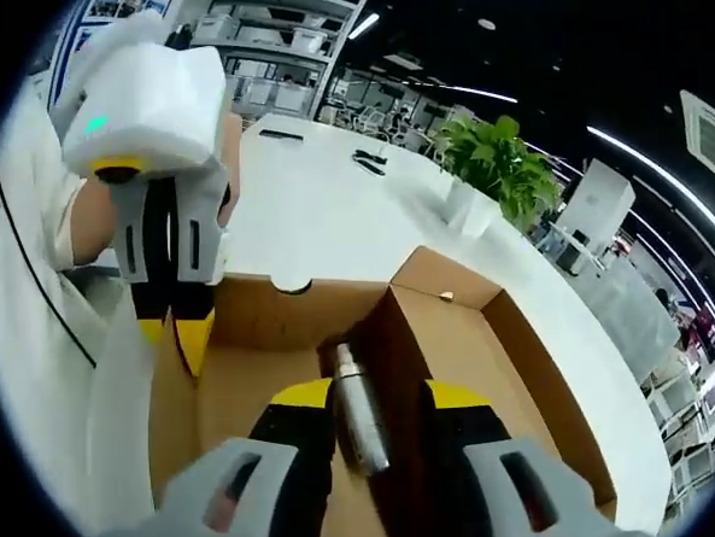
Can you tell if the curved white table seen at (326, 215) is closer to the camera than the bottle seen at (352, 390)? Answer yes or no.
no
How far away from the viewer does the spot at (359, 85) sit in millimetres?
around 4627 millimetres
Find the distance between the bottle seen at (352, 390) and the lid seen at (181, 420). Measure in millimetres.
around 133 millimetres
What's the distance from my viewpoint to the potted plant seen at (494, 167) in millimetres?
around 491 millimetres
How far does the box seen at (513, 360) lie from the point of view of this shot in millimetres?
around 227 millimetres
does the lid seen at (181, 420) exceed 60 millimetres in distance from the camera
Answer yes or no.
yes
